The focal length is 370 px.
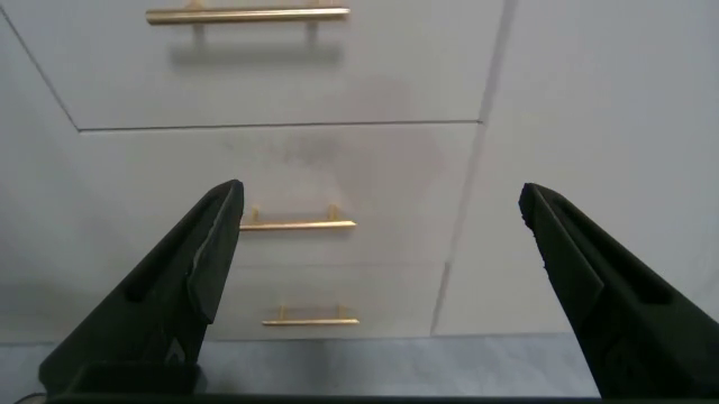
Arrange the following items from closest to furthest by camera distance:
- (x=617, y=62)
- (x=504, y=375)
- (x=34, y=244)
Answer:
(x=617, y=62), (x=34, y=244), (x=504, y=375)

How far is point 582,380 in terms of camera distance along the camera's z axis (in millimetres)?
683

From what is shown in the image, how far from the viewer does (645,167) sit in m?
0.457

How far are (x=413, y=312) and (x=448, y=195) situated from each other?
287mm

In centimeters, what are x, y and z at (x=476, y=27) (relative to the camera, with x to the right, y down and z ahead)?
(10.5, -15.2, 32.3)

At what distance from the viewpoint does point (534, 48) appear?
0.339 m

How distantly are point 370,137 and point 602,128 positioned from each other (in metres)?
0.262

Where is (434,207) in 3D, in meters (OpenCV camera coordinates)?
(0.098, 0.010, 0.475)

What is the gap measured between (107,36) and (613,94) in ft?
1.588

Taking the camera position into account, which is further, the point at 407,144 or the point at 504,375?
the point at 504,375

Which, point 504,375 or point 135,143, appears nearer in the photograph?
point 135,143

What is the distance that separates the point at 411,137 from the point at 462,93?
0.068 m

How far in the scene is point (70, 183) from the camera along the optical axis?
0.419 m

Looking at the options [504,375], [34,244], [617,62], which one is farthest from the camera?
[504,375]

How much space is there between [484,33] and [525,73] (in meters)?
0.064

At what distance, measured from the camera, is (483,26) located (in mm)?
323

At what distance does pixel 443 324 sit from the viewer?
699mm

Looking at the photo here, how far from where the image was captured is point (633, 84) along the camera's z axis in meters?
0.371

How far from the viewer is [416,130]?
1.289 feet

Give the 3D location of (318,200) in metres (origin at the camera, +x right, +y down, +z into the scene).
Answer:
(-0.049, 0.001, 0.457)

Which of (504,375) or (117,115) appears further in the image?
(504,375)

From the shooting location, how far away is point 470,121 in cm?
39.1

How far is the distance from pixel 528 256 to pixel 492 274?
6.3cm
